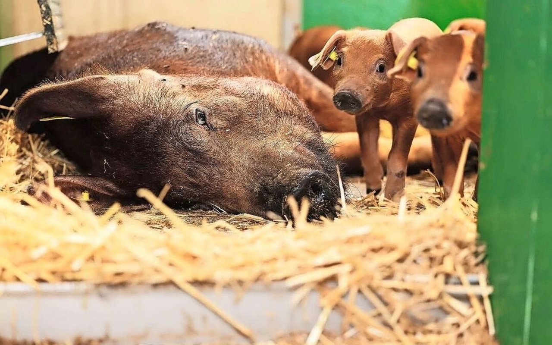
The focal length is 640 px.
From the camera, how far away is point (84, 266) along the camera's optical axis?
1747mm

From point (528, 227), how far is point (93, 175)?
79.6 inches

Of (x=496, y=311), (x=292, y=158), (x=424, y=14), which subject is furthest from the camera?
(x=424, y=14)

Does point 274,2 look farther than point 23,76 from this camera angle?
Yes

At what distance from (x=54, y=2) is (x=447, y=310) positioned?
2876 mm

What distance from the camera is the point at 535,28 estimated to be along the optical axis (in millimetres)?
1547

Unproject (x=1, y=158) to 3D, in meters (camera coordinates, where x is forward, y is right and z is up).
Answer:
(3.28, -1.41, 0.07)

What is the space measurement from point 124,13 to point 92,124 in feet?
8.06

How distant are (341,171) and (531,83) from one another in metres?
1.43

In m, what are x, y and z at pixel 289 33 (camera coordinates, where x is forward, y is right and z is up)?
(5.33, 0.11, 1.16)

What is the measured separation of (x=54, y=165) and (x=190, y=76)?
113cm

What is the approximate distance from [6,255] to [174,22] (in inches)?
146

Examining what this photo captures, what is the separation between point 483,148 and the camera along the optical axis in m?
1.79

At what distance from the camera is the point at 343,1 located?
5.05 m

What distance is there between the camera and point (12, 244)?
6.00 feet

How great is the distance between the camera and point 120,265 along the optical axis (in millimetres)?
1717

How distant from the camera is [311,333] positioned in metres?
1.73

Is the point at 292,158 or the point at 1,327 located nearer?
the point at 1,327

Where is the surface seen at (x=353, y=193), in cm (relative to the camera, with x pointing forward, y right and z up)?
(308, 37, -10)

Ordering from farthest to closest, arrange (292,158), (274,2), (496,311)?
(274,2)
(292,158)
(496,311)

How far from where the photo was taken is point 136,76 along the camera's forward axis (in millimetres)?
3008

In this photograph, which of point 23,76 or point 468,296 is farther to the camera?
point 23,76

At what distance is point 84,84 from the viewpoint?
2.82 metres
